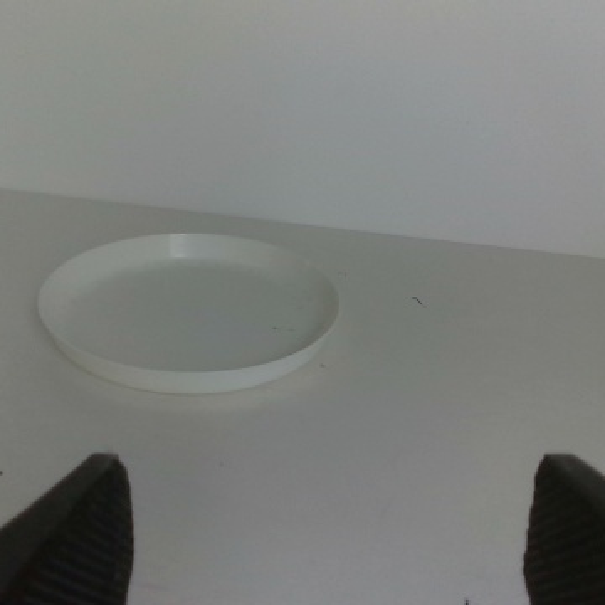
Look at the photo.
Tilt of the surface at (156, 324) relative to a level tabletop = 1 deg
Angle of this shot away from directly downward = 62 deg
